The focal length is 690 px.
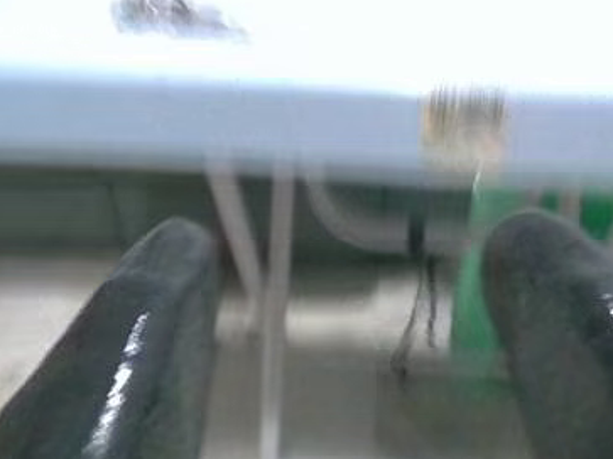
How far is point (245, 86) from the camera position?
257mm

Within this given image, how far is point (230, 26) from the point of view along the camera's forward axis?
30.9 cm

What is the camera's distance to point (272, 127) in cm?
26.1

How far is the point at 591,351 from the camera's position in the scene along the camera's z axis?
2.74 inches

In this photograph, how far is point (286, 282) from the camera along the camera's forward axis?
804mm

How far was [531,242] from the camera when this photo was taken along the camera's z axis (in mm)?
94

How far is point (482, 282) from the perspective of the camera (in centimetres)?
10.3

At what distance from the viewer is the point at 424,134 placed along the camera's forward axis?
0.246 m

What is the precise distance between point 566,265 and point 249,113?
0.636ft

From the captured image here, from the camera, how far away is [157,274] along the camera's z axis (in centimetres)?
7.9

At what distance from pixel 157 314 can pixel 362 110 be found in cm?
18.9

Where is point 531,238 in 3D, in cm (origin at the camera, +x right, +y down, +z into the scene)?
(3.1, 0.1, 9.4)

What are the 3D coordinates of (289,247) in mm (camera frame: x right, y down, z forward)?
(-20, 21, 812)

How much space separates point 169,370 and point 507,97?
0.648 ft

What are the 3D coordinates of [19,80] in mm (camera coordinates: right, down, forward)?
(-118, -61, 276)
